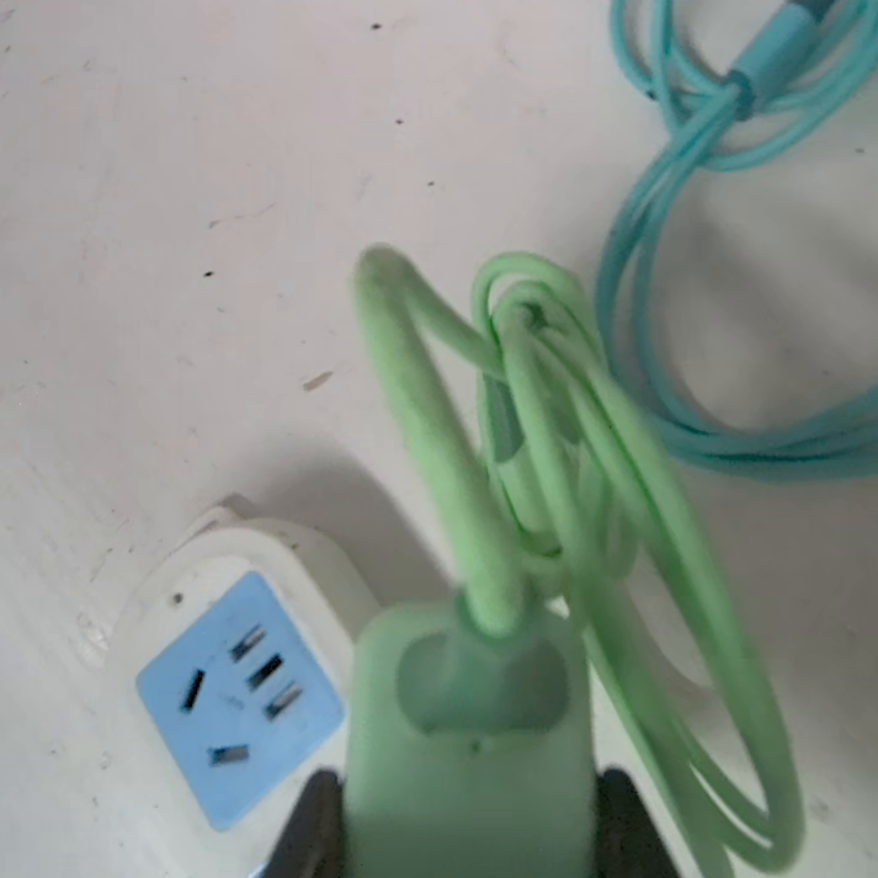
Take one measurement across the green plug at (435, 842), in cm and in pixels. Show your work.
Physical size ≈ 2.4 cm
Edges: (345, 842), (596, 842)
Size in the image = 596 − 345 = 251 px
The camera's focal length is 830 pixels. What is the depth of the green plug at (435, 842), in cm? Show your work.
Distance = focal length × physical size ÷ size in the image = 830 × 2.4 ÷ 251 = 7.9 cm
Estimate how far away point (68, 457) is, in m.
0.21
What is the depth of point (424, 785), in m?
0.08
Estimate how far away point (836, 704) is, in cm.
16.6
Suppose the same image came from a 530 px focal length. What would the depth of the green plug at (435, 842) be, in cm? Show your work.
Distance = focal length × physical size ÷ size in the image = 530 × 2.4 ÷ 251 = 5.1 cm
